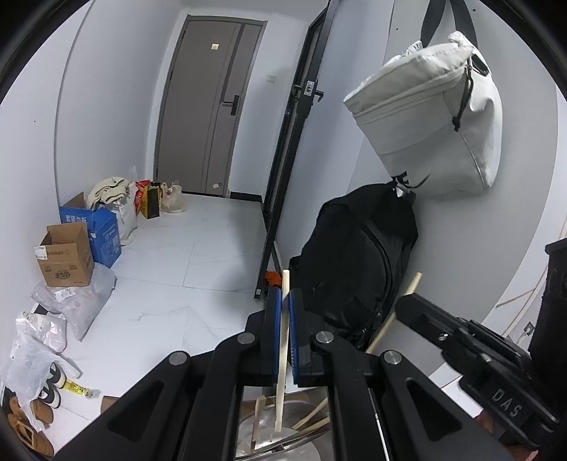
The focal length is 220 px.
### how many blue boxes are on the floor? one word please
one

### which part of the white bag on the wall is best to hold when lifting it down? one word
strap

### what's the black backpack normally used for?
it's used for carrying your things on your back.

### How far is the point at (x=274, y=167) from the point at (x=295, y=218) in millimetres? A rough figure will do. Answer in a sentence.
The Euclidean distance from the point at (x=274, y=167) to the point at (x=295, y=218) measures 1056 mm.

